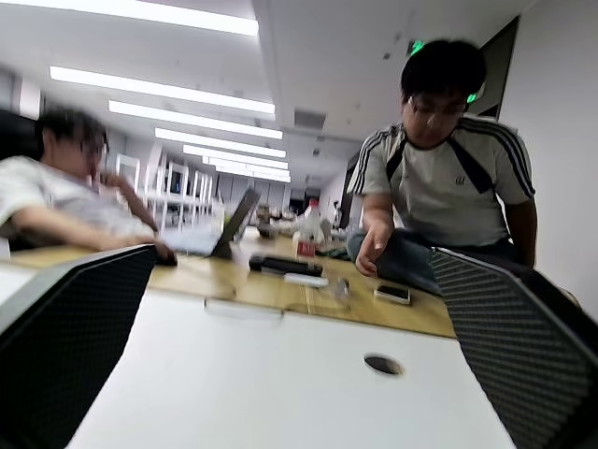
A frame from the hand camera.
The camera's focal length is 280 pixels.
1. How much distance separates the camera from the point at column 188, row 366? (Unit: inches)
11.3 inches
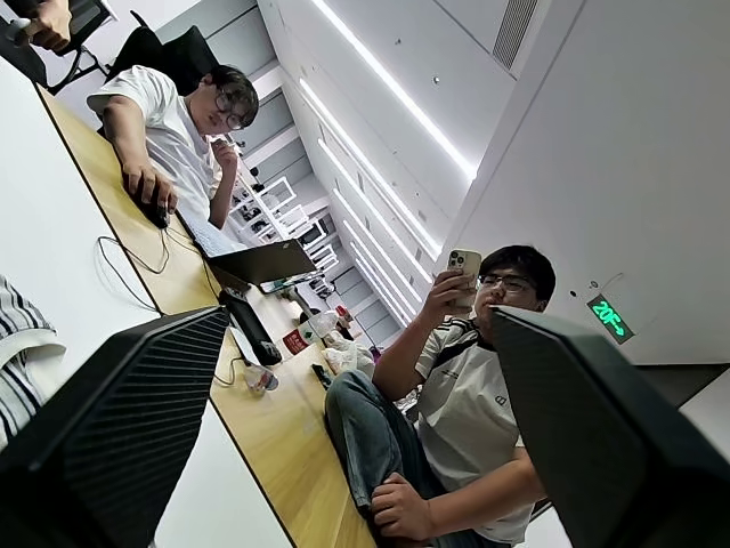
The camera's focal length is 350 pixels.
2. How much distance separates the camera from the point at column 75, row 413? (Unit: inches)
2.1 inches
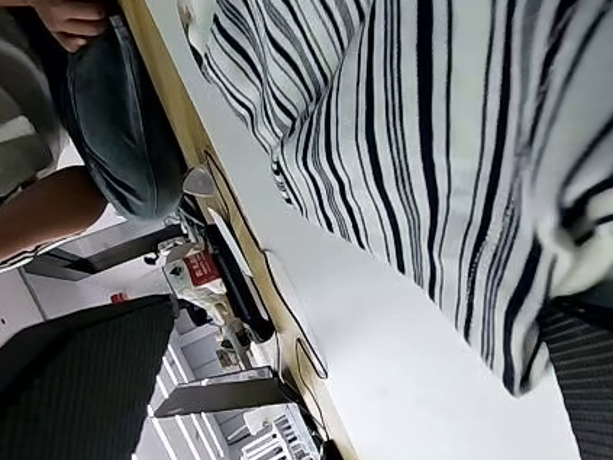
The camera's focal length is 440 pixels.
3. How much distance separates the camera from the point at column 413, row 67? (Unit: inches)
4.1 inches
